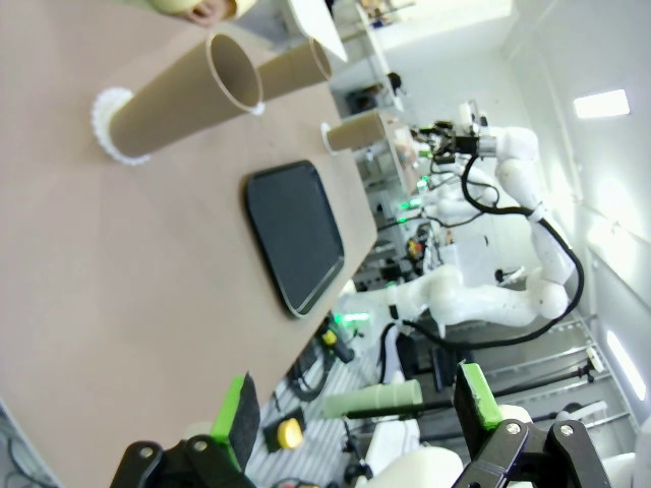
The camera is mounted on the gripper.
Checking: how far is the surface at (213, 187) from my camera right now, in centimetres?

50.5 centimetres.

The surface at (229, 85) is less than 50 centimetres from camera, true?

Yes.

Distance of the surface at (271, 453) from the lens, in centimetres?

68.4 centimetres.

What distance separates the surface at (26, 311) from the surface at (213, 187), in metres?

0.321 metres.

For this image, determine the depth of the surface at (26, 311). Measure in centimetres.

22.8 centimetres.

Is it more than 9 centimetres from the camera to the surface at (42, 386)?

Yes.

